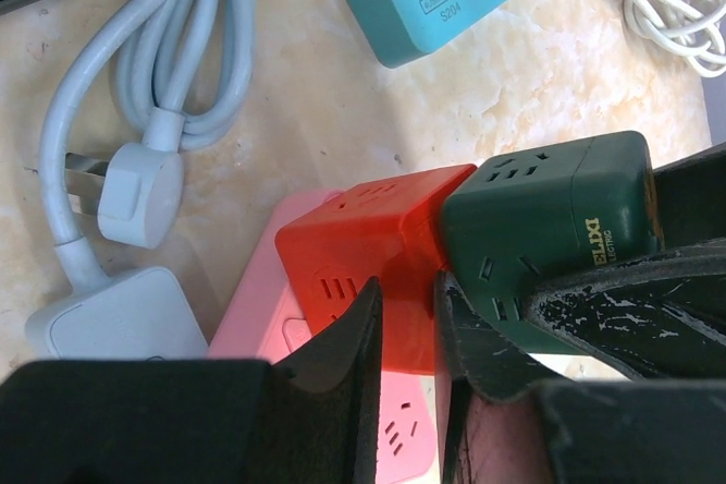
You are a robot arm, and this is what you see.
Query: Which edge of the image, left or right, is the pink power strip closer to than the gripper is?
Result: Left.
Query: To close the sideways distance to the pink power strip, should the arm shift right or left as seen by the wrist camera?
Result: Left.
